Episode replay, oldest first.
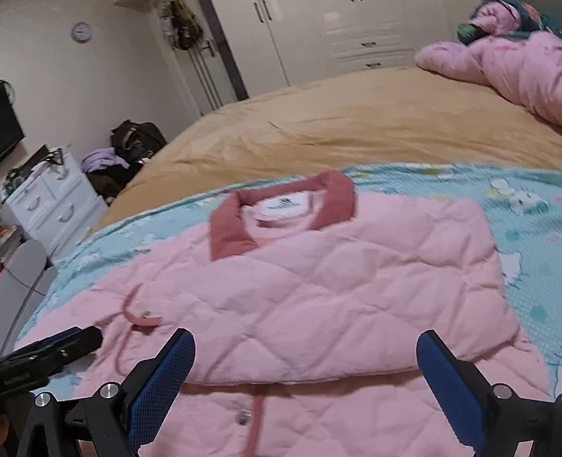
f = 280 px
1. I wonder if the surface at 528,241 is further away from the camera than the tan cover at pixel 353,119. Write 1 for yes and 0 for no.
0
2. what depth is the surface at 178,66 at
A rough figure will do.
2803 millimetres
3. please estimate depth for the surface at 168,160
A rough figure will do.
1045 millimetres
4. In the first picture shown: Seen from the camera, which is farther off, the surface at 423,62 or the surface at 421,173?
the surface at 423,62
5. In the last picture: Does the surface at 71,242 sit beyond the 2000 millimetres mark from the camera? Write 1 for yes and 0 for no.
0
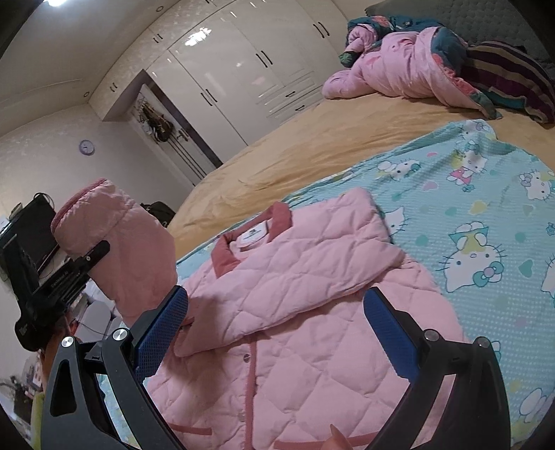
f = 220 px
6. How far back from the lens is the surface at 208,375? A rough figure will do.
294 millimetres
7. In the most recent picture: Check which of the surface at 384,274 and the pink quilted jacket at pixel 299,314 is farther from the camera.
the pink quilted jacket at pixel 299,314
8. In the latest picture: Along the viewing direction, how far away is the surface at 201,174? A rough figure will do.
3229 millimetres
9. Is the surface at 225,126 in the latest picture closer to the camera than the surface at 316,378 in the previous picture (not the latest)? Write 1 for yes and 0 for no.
0
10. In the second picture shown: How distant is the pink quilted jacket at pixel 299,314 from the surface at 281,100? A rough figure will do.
2603 millimetres
